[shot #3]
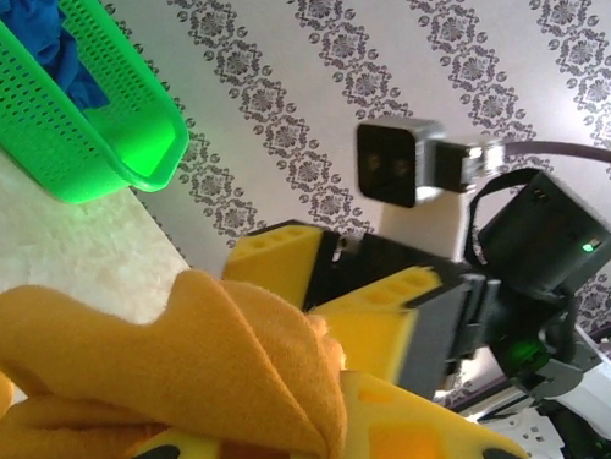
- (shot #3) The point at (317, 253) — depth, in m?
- approx. 0.258 m
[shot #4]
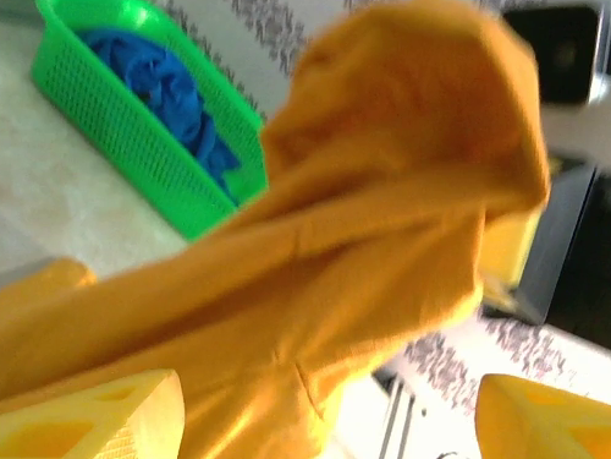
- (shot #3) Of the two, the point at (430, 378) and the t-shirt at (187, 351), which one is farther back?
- the point at (430, 378)
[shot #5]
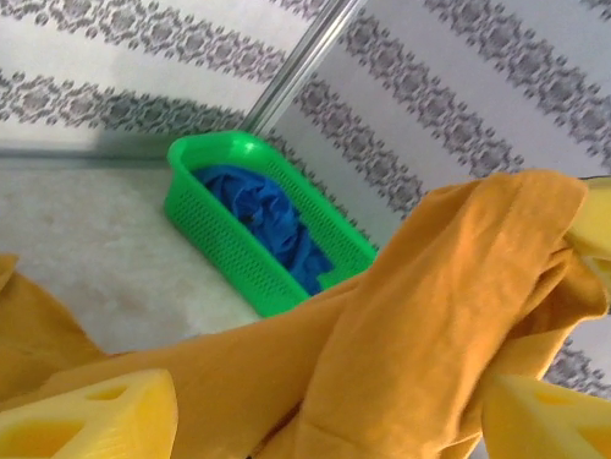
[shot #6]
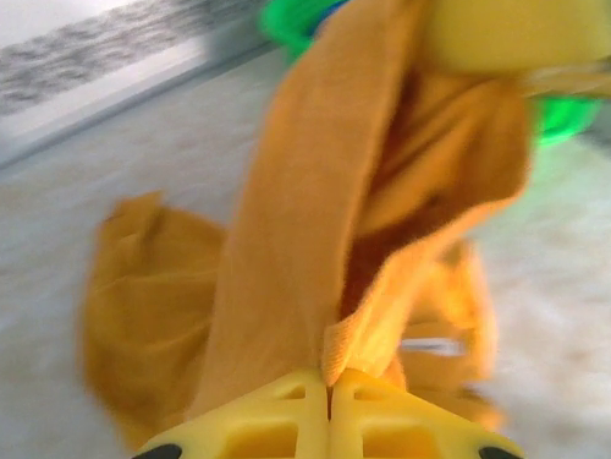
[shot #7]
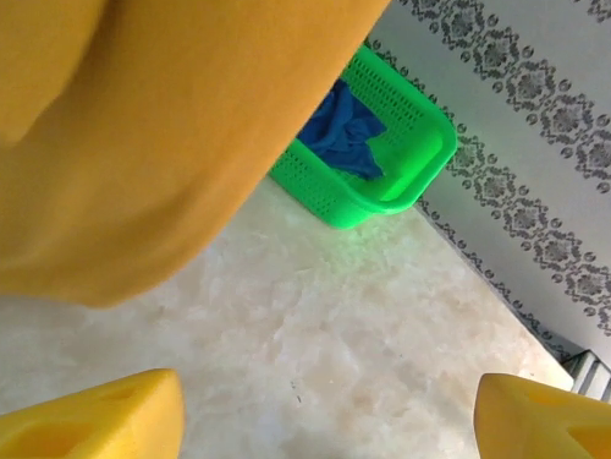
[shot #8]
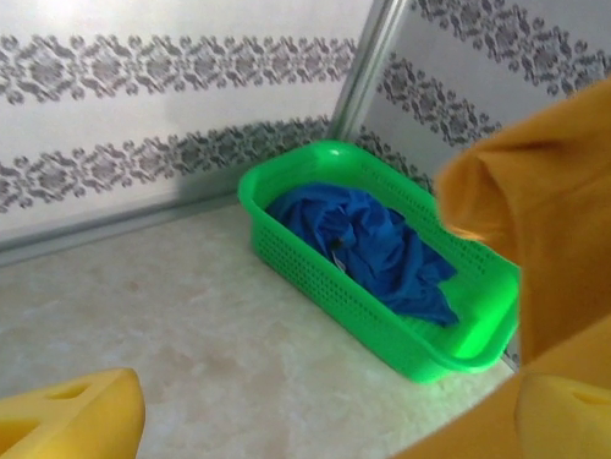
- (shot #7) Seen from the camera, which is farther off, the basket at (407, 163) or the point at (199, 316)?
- the basket at (407, 163)
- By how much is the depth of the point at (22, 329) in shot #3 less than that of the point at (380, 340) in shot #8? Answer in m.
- 0.482 m
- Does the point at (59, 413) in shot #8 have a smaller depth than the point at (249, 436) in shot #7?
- yes
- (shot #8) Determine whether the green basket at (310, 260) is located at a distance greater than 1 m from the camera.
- no
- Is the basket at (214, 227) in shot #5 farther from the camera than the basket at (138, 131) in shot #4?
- yes
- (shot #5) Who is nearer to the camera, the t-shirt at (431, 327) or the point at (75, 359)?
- the t-shirt at (431, 327)
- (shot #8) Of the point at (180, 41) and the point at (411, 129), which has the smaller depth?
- the point at (180, 41)
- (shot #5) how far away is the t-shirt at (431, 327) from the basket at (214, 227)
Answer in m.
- approx. 0.506 m
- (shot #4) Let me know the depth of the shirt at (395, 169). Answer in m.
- approx. 0.146 m
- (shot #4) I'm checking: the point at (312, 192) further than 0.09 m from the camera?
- yes
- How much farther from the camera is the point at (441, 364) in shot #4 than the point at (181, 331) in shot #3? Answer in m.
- 0.692 m
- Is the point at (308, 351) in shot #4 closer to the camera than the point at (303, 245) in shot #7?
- yes
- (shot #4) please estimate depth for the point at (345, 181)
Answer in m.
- approx. 0.150 m
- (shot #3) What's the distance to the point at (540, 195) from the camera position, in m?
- approx. 0.269 m
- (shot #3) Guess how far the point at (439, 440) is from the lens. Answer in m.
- approx. 0.068 m
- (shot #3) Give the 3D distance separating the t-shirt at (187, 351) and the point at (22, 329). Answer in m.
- approx. 0.032 m
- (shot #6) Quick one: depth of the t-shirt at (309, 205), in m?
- approx. 0.104 m
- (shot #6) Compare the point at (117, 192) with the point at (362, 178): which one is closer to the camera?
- the point at (362, 178)
